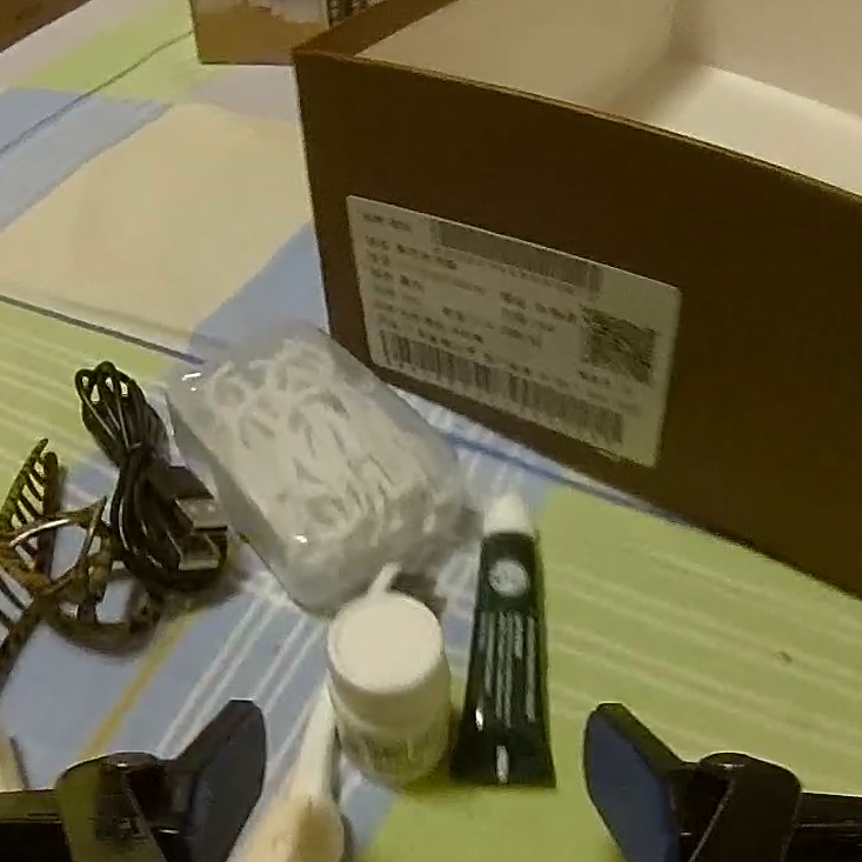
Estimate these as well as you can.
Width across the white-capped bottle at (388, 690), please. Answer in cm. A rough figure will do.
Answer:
3 centimetres.
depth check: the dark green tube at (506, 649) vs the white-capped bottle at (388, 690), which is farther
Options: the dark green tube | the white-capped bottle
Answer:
the dark green tube
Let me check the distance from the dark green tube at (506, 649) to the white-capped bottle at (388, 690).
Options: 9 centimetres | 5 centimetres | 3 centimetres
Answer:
5 centimetres
